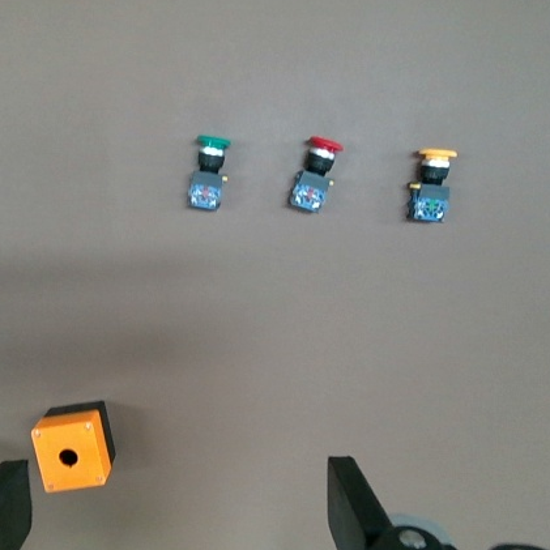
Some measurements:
How much distance separates the camera from the orange box at (71, 447)? Roughly is fine. 567 millimeters.
i wonder if the orange box at (71, 447) is wider than 120 millimeters No.
